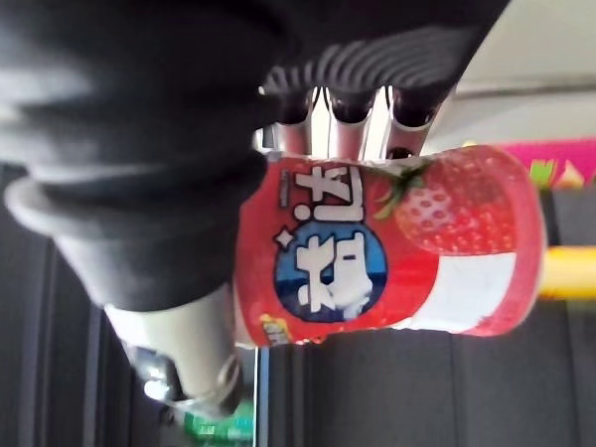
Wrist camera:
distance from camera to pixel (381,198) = 9 cm
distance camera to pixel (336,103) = 13 cm
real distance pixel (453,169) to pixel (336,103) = 6 cm
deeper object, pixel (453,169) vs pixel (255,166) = pixel (453,169)
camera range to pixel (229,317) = 8 cm
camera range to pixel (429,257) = 9 cm
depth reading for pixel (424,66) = 8 cm
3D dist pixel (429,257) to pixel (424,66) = 5 cm
